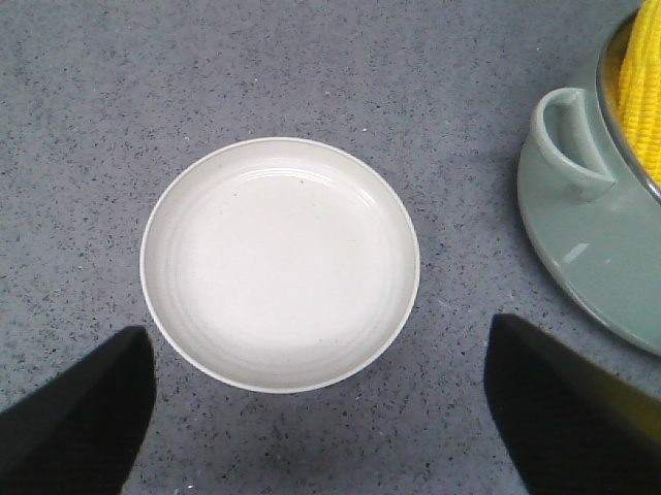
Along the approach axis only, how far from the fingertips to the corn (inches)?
About 8.6 inches.
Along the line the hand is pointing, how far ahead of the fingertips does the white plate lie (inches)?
Approximately 9.4 inches.
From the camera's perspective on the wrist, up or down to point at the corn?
Up, toward the corn.
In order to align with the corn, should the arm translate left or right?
It's right for the corn.
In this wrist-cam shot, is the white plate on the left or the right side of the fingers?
Left, judging by the image.
